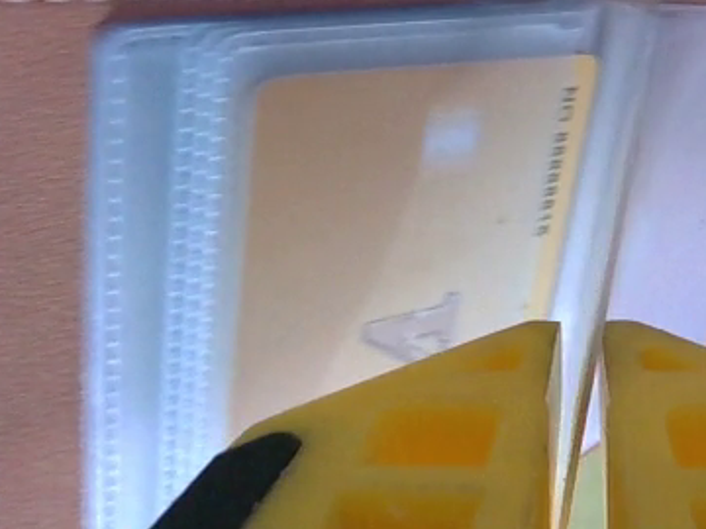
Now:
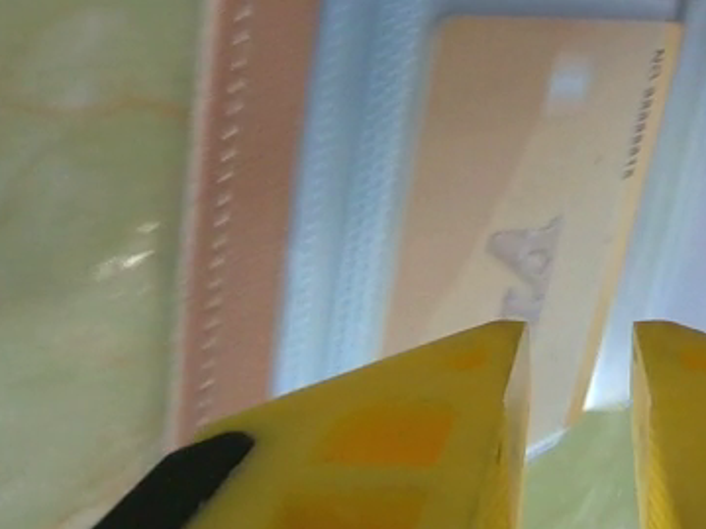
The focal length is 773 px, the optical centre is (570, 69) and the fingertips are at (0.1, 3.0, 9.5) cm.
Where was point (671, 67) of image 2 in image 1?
[588, 105]
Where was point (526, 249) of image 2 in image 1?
[414, 333]
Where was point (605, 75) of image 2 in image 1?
[499, 125]
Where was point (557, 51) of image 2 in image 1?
[431, 104]
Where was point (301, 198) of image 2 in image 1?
[93, 314]
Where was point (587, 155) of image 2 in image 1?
[484, 218]
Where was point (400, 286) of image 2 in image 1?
[241, 402]
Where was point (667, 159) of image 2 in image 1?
[592, 206]
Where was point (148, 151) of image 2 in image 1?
out of view
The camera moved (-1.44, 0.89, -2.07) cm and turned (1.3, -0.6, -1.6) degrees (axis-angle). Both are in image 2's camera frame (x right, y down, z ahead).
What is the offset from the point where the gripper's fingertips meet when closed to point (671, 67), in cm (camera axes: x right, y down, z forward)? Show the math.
In image 1: (588, 105)
Lens distortion: small
Corrected for the turn = (588, 105) rotated by (-1.3, 0.6, 1.6) degrees = (595, 123)
Parallax in x = 595 - 671 = -76 px
Pixels from centre = 595 - 570 = 25 px
Depth = (focal length * move right - pixels from centre * move ahead) / parallax = (773 * (-1.44) - 25 * (-2.07)) / (-76) = (-1113.12 - (-51.75)) / (-76) = -1061.37 / (-76) = 14.0 cm
Right of the camera = (x - centre x) * depth / focal length = (671 - 570) * 14.0 / 773 = 1.8 cm
Down from the camera = (y - centre y) * depth / focal length = (67 - 69) * 14.0 / 773 = 0.0 cm
Offset = (right, down, depth) - fingertips = (1.8, 0.0, 14.0) - (0.1, 3.0, 9.5) = (1.7, -3.0, 4.5) cm
Between the fingers? no
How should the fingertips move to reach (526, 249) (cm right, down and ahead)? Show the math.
In image 1: (414, 333)
Lens distortion: small
Corrected for the turn = (414, 333) rotated by (-1.3, 0.6, 1.6) degrees = (414, 348)
Parallax in x = 414 - 526 = -112 px
Pixels from centre = 414 - 570 = -156 px
Depth = (focal length * move right - pixels from centre * move ahead) / parallax = (773 * (-1.44) - (-156) * (-2.07)) / (-112) = (-1113.12 - 322.92) / (-112) = -1436.04 / (-112) = 12.8 cm
Right of the camera = (x - centre x) * depth / focal length = (526 - 570) * 12.8 / 773 = -0.7 cm
Down from the camera = (y - centre y) * depth / focal length = (249 - 69) * 12.8 / 773 = 3.0 cm
Offset = (right, down, depth) - fingertips = (-0.7, 3.0, 12.8) - (0.1, 3.0, 9.5) = (-0.8, 0.0, 3.3) cm
Between the fingers? no
